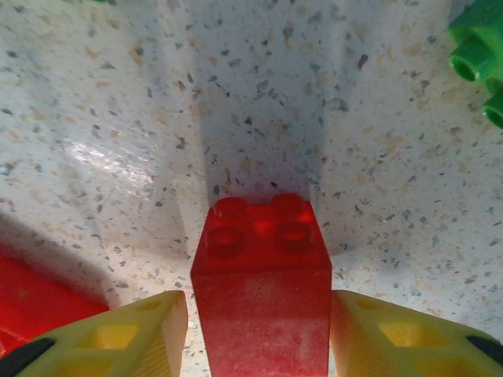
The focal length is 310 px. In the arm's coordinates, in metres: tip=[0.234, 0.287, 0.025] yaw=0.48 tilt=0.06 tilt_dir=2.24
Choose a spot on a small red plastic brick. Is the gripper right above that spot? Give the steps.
Small red plastic brick: at (260, 252)
Spot straight below the gripper: (257, 305)
Offset right in the picture ≈ 0.001 m
Offset up in the picture ≈ 0.026 m
Picture right, in the arm's axes = (cos(yaw), sin(yaw)) = (cos(0.48), sin(0.48)) = (0.887, 0.462)
Picture up, in the arm's axes = (-sin(yaw), cos(yaw)) = (-0.462, 0.887)
Move = offset right × picture right + offset up × picture up = 0.001 × (0.887, 0.462) + 0.026 × (-0.462, 0.887) = (-0.011, 0.024) m
New position = tip + move = (0.234, 0.287) + (-0.011, 0.024) = (0.223, 0.311) m
Distance to move = √((-0.011)² + 0.024²) = 0.026 m
Lined up (within 0.02 m)? 0.026 ≥ 0.02, so no
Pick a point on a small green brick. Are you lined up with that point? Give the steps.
Small green brick: at (481, 55)
Spot straight below the gripper: (257, 305)
Offset right in the picture ≈ 0.049 m
Offset up in the picture ≈ 0.069 m
Picture right, in the arm's axes = (cos(yaw), sin(yaw)) = (cos(0.48), sin(0.48)) = (0.887, 0.462)
Picture up, in the arm's axes = (-sin(yaw), cos(yaw)) = (-0.462, 0.887)
Move = offset right × picture right + offset up × picture up = 0.049 × (0.887, 0.462) + 0.069 × (-0.462, 0.887) = (0.012, 0.084) m
New position = tip + move = (0.234, 0.287) + (0.012, 0.084) = (0.246, 0.371) m
Distance to move = √(0.012² + 0.084²) = 0.085 m
Lined up (within 0.02 m)? 0.085 ≥ 0.02, so no
